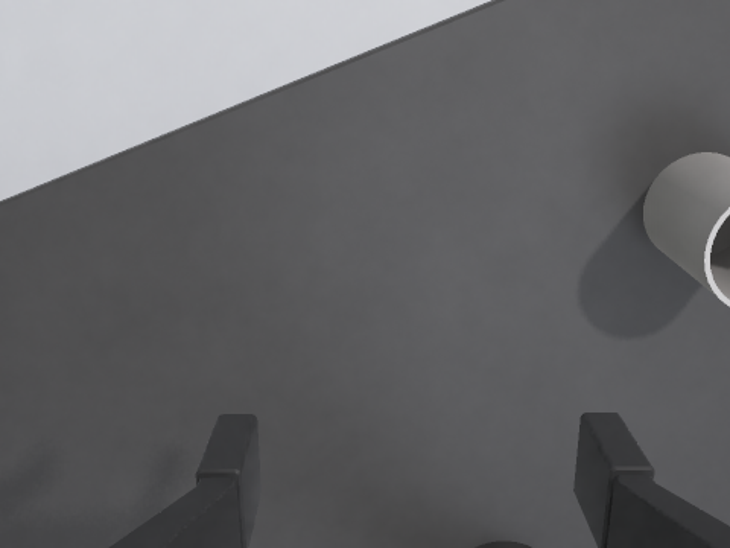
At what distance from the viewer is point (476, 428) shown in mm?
556

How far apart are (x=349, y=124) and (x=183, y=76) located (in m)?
0.697

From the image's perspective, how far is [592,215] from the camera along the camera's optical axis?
0.502 meters

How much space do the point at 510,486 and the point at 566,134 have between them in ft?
0.876

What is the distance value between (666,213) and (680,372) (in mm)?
140

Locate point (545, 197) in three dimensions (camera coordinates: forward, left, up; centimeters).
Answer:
(49.8, -12.0, 5.1)

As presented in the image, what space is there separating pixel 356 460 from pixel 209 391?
12.1 cm

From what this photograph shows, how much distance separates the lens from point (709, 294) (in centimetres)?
52.0

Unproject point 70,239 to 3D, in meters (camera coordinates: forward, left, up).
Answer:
(0.510, 0.197, 0.023)

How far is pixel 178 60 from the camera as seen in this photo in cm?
109.6

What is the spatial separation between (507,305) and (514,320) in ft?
0.043

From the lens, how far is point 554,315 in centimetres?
52.6

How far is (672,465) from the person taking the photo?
0.565 metres

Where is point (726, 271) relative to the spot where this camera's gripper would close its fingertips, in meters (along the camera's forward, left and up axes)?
(0.313, -0.220, 0.041)

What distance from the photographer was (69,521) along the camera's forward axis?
58.4 cm

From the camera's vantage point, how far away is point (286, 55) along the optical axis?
1092mm

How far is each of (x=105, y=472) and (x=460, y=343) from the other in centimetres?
28.3

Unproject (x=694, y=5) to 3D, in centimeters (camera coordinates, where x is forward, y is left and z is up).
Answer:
(45.8, -20.2, 16.5)

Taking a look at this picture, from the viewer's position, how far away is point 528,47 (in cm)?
46.7
